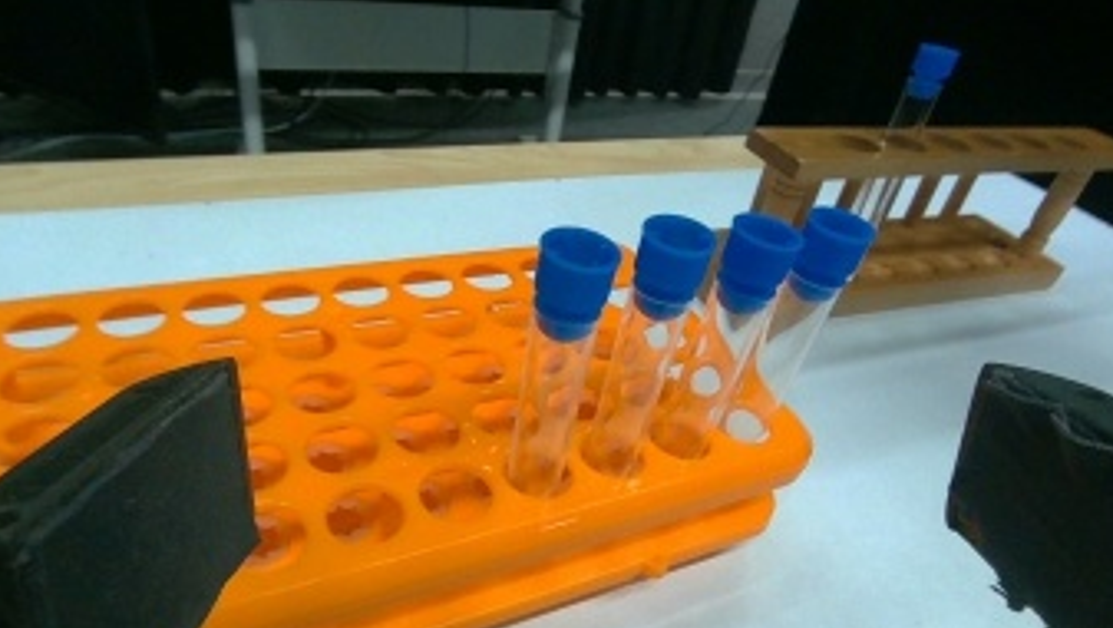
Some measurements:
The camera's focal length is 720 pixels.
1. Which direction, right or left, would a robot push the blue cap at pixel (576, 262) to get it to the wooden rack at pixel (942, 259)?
right
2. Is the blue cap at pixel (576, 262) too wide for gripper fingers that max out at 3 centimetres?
nope
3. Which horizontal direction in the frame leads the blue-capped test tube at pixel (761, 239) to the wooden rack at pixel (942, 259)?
right
